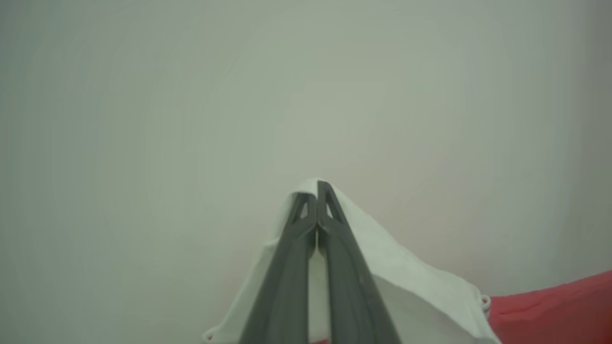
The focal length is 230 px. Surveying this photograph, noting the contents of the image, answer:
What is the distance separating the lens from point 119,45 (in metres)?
0.263

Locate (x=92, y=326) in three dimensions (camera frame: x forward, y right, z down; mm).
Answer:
(213, -209, 142)

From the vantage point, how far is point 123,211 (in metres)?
0.219

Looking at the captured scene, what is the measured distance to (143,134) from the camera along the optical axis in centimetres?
26.1

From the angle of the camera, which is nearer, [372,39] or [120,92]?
[120,92]

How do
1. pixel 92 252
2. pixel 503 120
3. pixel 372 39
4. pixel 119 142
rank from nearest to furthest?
pixel 92 252, pixel 119 142, pixel 372 39, pixel 503 120

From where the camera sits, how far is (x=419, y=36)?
350mm

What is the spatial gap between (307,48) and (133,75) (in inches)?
8.53

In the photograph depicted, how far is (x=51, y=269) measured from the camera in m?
0.200

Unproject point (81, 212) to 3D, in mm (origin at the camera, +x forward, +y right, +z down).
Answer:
(207, -209, 29)

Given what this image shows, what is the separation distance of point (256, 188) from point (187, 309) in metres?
0.158

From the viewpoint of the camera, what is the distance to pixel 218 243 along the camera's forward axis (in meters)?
0.258

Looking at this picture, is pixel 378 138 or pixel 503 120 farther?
pixel 503 120

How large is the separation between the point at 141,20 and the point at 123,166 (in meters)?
0.182

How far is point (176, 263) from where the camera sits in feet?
0.780

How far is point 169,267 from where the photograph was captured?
0.235 meters

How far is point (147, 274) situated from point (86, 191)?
0.099 meters
